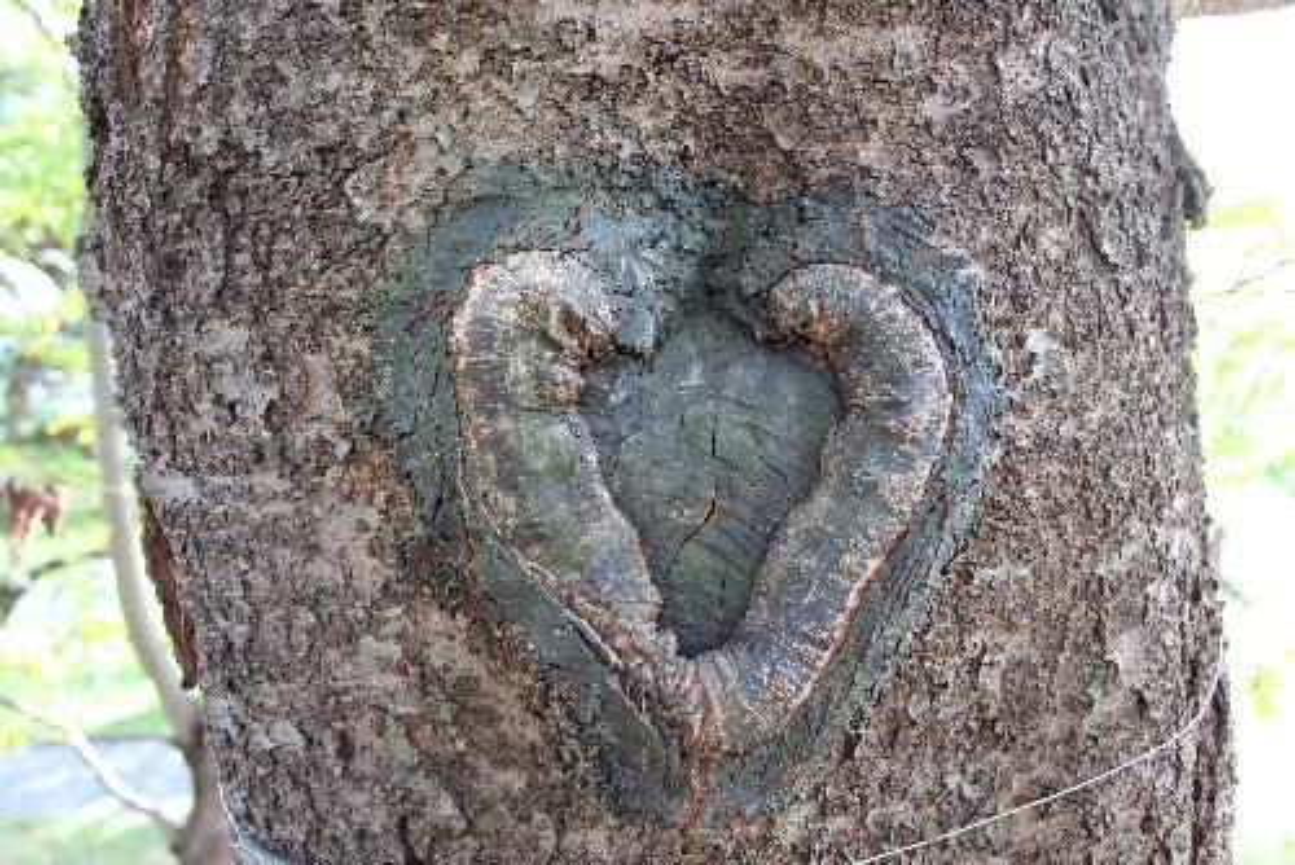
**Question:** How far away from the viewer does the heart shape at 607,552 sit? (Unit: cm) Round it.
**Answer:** 67cm

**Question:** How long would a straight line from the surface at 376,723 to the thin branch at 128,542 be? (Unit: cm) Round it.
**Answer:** 110cm

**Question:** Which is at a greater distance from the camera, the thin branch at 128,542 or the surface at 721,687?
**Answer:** the thin branch at 128,542

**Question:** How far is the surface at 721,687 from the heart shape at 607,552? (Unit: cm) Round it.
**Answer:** 6cm

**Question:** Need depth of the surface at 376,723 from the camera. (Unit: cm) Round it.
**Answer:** 70cm

